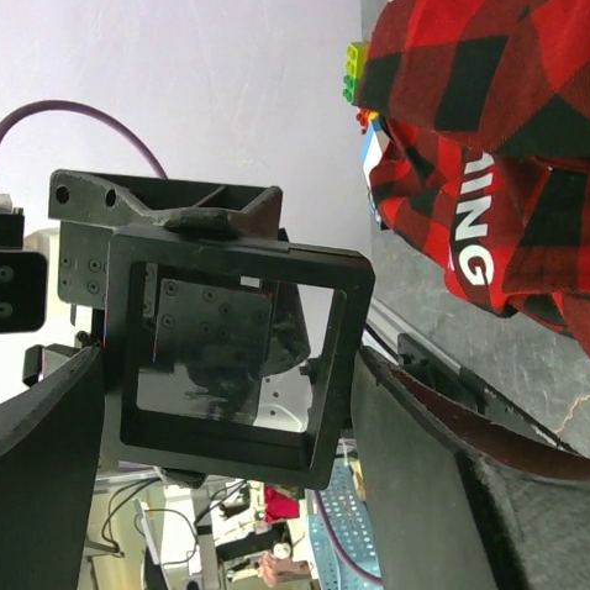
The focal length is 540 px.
The Euclidean distance from the gripper fingertips to the garment at column 589, row 228 is 16.3cm.
